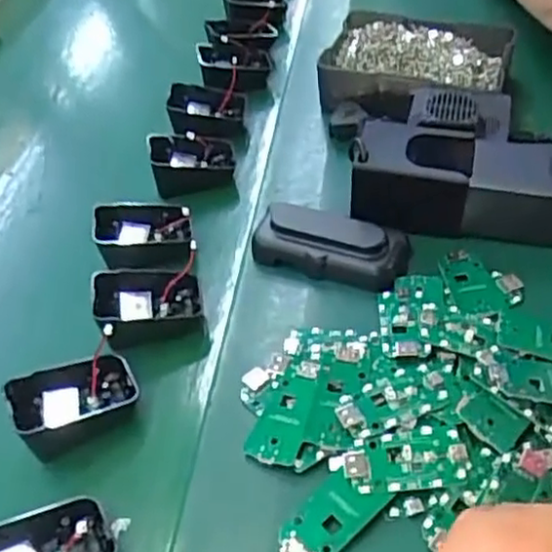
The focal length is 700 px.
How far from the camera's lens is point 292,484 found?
15.21 inches

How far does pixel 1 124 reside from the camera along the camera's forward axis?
2.863ft

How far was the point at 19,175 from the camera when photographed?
0.634m

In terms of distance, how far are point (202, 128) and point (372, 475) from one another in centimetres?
35.0

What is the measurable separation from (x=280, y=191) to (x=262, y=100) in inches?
6.68

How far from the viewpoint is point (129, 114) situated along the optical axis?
0.945m

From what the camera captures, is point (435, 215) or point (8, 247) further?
point (8, 247)

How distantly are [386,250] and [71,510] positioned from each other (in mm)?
246

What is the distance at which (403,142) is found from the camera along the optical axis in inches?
19.45

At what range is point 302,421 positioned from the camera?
39.6 centimetres

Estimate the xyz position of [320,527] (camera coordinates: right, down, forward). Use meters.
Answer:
(0.023, 0.128, 0.360)

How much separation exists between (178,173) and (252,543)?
0.298 metres

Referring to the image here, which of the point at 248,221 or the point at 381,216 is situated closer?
the point at 381,216

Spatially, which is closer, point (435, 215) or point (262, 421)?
point (262, 421)

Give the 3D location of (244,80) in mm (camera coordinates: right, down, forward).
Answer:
(-31, -193, 683)

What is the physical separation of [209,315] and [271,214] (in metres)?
0.085

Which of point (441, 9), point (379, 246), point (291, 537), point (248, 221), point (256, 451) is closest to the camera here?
point (291, 537)

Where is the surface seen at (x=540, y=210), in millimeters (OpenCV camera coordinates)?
(183, -45, 470)

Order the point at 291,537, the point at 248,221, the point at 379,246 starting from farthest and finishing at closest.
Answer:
the point at 248,221 → the point at 379,246 → the point at 291,537

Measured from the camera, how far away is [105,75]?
0.874 meters

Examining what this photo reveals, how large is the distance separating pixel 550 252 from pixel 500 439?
16.8 cm

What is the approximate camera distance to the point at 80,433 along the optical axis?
414 millimetres

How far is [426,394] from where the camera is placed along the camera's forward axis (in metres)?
0.394
